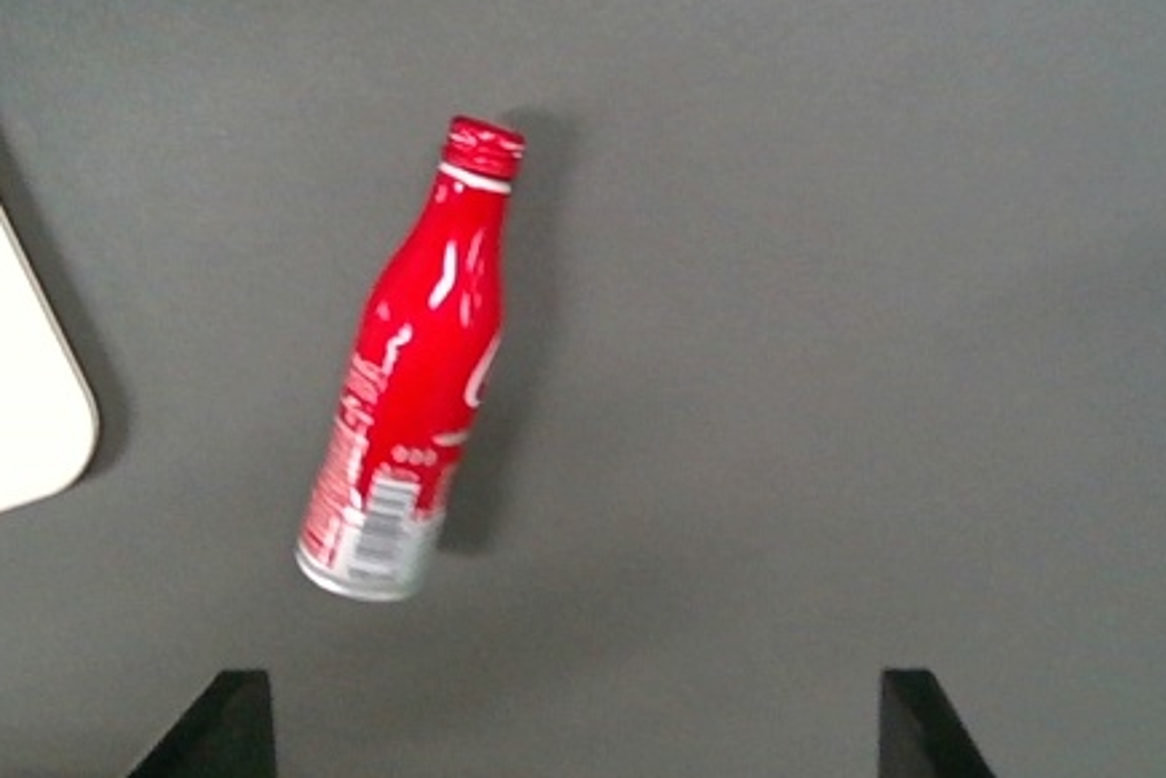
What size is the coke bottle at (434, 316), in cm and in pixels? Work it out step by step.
Physical span ≈ 18.5 cm
Endpoints: (347, 595), (494, 125)
Span in pixels = √((494 − 347)² + (595 − 125)²) = 492 px
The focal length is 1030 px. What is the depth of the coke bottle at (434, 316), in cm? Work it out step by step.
Depth = focal length × physical span ÷ span in pixels = 1030 × 18.5 ÷ 492 = 38.7 cm
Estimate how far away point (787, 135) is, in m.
0.400
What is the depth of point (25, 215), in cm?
40.8
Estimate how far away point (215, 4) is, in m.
0.390
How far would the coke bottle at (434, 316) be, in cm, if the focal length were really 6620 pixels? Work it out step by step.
Depth = focal length × physical span ÷ span in pixels = 6620 × 18.5 ÷ 492 = 248.9 cm
